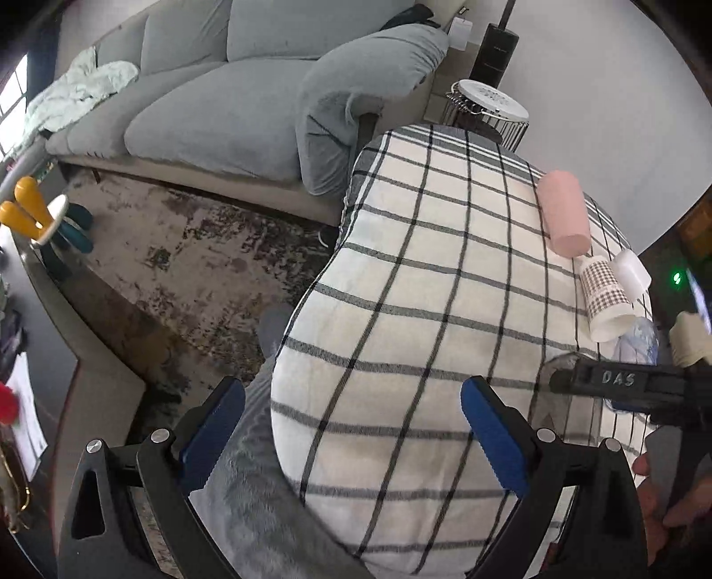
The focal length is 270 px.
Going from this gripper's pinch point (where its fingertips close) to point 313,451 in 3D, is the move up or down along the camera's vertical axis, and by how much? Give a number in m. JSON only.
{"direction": "down", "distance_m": 0.077}

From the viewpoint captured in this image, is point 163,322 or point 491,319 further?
point 163,322

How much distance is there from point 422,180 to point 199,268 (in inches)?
28.64

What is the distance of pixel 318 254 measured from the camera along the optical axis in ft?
2.67

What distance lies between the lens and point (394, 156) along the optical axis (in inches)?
12.50

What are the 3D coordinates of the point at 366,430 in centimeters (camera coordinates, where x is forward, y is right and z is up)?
(19.2, 1.1, -9.7)

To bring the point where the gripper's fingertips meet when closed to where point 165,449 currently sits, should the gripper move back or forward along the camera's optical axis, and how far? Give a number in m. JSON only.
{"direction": "back", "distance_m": 0.073}

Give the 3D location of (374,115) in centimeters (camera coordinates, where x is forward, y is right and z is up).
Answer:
(34.6, 3.3, 28.6)

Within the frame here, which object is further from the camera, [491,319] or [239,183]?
[239,183]

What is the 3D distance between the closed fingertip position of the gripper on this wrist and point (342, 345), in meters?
0.09

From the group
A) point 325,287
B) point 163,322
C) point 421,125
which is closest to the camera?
point 325,287

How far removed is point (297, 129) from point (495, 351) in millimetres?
437

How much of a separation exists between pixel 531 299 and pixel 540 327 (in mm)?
32

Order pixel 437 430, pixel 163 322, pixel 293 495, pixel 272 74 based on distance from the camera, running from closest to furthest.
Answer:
pixel 293 495 → pixel 437 430 → pixel 272 74 → pixel 163 322

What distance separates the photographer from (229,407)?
3.60 inches

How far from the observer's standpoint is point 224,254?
785 millimetres

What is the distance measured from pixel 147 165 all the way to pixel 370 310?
93.0cm

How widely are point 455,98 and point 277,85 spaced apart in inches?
16.64

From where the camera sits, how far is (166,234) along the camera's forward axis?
800mm

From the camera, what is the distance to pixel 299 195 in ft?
1.93

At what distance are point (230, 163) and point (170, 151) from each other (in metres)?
0.23

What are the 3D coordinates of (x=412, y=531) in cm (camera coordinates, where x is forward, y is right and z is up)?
(15.7, 4.8, -18.1)

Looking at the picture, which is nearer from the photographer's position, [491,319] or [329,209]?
[491,319]

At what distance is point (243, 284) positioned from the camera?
0.75 meters

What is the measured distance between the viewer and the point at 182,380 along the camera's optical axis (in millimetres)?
624

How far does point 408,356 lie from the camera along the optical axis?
0.713ft

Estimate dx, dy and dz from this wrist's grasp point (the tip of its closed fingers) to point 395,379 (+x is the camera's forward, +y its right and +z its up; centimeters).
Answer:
(7.9, 3.5, -2.6)
